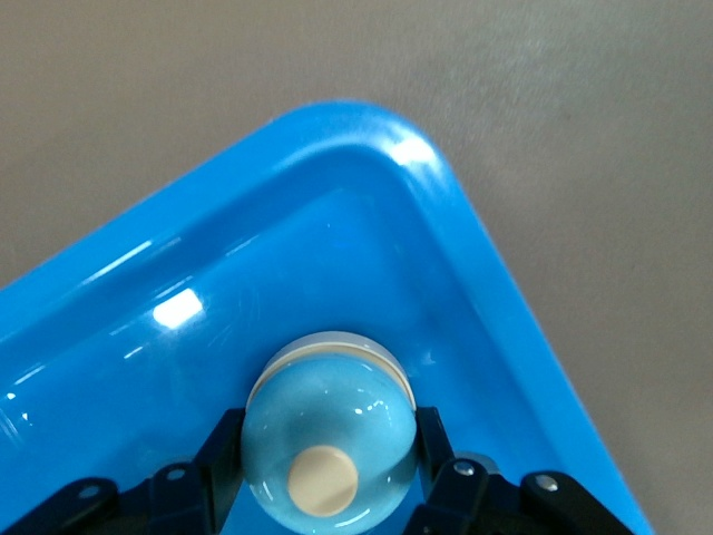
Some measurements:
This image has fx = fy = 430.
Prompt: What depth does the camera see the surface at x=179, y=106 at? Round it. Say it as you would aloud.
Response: Six inches

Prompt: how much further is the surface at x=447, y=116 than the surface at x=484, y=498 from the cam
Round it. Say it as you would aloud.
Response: Two inches

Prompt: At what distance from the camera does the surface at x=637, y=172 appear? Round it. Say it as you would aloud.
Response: Six inches

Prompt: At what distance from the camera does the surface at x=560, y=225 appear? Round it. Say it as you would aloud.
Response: Six inches

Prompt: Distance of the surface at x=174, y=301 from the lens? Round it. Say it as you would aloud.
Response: Six inches

